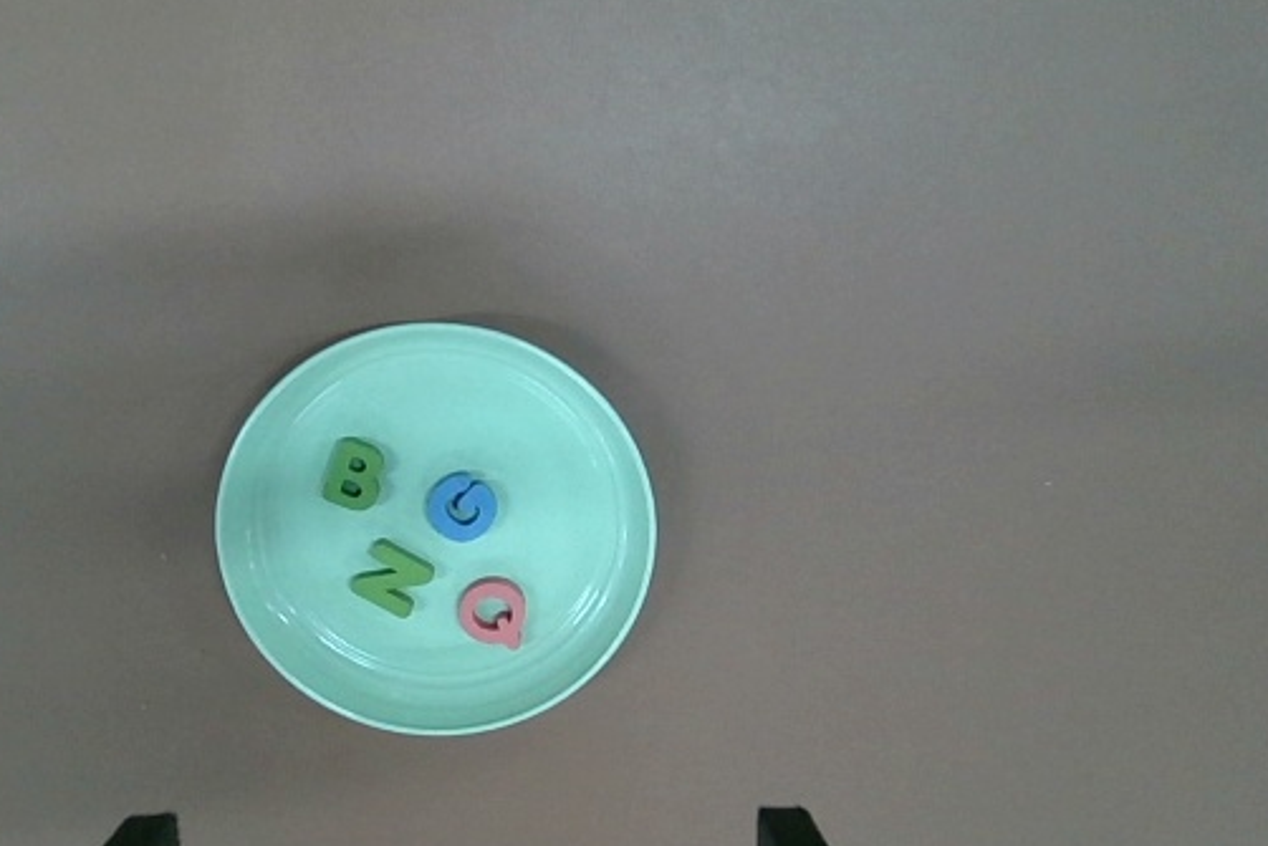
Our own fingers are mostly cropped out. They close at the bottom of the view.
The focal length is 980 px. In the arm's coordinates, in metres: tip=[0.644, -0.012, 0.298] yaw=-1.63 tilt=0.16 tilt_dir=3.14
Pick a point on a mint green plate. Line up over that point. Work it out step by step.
Mint green plate: pixel (445, 397)
Where the gripper would land: (496, 426)
Offset right in the picture ≈ -0.023 m
Offset up in the picture ≈ 0.014 m
Picture right, in the arm's axes = (cos(yaw), sin(yaw)) = (cos(-1.63), sin(-1.63)) = (-0.059, -0.998)
Picture up, in the arm's axes = (-sin(yaw), cos(yaw)) = (0.998, -0.059)
Move = offset right × picture right + offset up × picture up = -0.023 × (-0.059, -0.998) + 0.014 × (0.998, -0.059) = (0.015, 0.022) m
New position = tip + move = (0.644, -0.012) + (0.015, 0.022) = (0.659, 0.010) m
Length of the move = √(0.015² + 0.022²) = 0.027 m
Lined up before the move (within 0.02 m)? 0.027 ≥ 0.02, so no
